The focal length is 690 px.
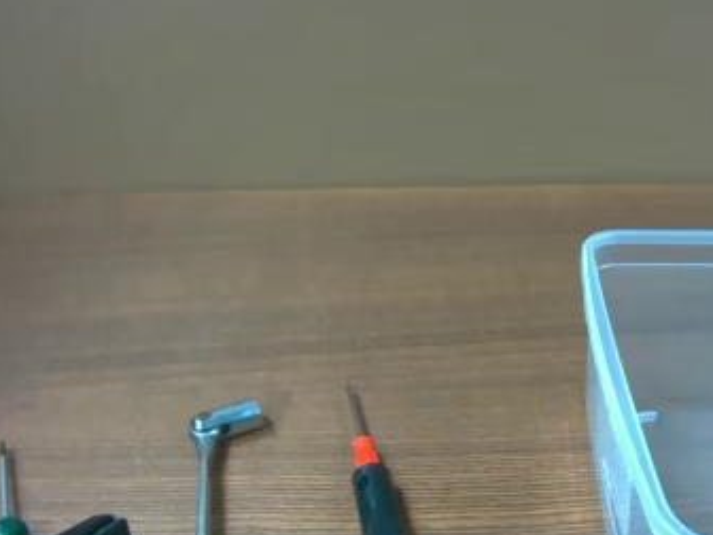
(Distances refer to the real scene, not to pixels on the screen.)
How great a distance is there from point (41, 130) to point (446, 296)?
397 millimetres

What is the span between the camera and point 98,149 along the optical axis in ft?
2.127

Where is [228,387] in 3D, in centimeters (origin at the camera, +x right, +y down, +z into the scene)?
(-7.0, 6.8, 40.0)

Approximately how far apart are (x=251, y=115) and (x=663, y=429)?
0.431 meters

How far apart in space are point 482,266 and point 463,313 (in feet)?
0.205

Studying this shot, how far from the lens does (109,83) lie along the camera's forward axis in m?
0.616

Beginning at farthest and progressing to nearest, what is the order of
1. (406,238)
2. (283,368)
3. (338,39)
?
(338,39) → (406,238) → (283,368)

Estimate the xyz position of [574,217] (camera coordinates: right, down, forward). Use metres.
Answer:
(0.178, -0.041, 0.546)

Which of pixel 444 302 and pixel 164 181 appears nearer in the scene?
pixel 444 302

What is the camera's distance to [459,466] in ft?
1.076

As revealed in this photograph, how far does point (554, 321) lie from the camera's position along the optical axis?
1.389 feet

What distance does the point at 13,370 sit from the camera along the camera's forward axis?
43.6cm

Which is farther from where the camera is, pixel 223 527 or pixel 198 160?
pixel 198 160

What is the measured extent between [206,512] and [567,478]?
0.545ft

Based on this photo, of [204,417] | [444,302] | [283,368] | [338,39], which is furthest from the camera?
[338,39]

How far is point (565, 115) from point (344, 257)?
23.3 cm

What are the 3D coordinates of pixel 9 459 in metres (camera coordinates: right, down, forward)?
(-0.170, 0.096, 0.367)

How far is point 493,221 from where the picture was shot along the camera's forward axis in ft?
1.816

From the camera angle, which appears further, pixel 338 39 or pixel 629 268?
pixel 338 39

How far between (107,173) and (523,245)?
379 millimetres

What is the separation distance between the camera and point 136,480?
34.4 centimetres

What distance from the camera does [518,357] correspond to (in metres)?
0.397

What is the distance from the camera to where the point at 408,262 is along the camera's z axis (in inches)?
19.91
